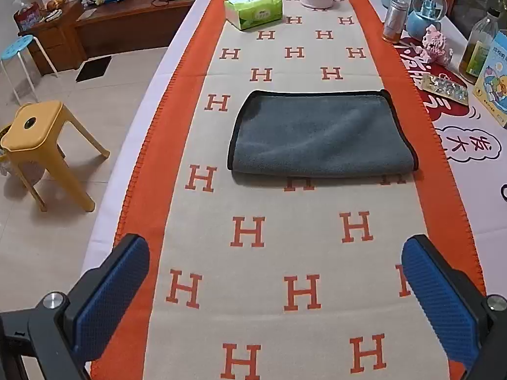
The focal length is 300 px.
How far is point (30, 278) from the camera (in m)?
1.006
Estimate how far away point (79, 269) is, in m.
1.074
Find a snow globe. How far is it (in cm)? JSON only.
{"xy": [427, 13], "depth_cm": 68.2}
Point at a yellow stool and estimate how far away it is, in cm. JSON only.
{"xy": [39, 138], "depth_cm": 94.6}
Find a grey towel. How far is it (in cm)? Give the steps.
Position in the image: (321, 133)
Endpoints: (231, 136), (404, 134)
Span in the image = sqrt((404 - 231)^2 + (136 - 134)^2) = 173 px
Physical span: about 29.8 cm
Depth = focal length * physical span / span in the image = 300 * 29.8 / 173 = 51.7 cm
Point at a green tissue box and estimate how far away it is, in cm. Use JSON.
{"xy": [253, 13], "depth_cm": 74.0}
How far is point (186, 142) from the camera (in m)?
0.510
